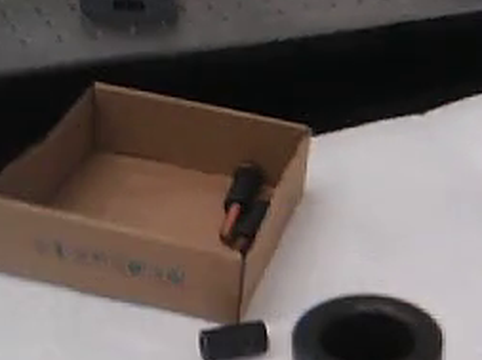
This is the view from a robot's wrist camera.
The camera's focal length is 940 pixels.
What's the actual width across the cardboard box seen at 153,180? Use centimeters. Answer in JSON. Answer: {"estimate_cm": 15.3}
